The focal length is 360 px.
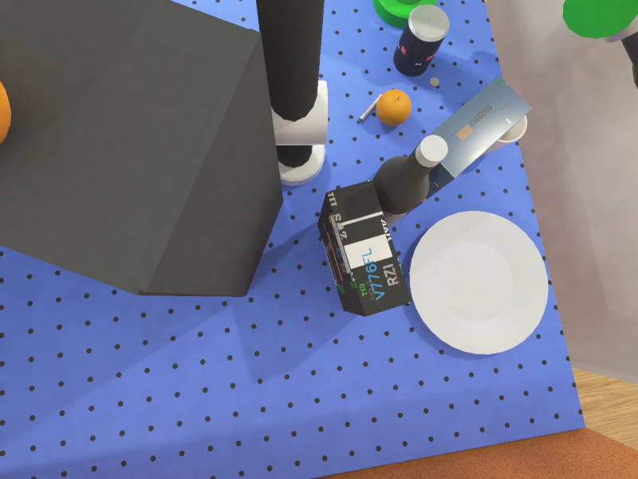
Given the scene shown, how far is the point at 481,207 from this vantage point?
69.8cm

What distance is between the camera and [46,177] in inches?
8.74

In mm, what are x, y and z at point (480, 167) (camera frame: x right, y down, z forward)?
(320, -143, 712)

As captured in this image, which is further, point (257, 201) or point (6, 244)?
point (257, 201)

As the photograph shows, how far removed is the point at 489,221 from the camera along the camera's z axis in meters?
0.675

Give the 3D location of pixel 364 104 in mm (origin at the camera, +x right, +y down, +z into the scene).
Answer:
(90, -270, 718)

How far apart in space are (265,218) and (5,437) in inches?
21.92

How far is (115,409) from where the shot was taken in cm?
60.2

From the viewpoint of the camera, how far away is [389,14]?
28.53 inches

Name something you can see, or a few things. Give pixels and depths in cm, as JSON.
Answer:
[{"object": "box", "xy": [361, 251], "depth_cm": 45.7}, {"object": "plate", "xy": [478, 283], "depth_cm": 67.0}, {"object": "can", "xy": [420, 40], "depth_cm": 63.1}]

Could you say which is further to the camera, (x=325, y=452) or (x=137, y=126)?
(x=325, y=452)

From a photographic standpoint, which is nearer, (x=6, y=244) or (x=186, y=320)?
(x=6, y=244)

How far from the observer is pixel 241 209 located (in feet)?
1.226

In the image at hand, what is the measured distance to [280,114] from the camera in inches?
18.97

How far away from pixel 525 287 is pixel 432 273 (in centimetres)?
17.6

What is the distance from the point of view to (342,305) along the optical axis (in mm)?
641

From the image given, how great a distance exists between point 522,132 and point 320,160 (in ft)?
1.180

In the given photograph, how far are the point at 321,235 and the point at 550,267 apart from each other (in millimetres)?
819
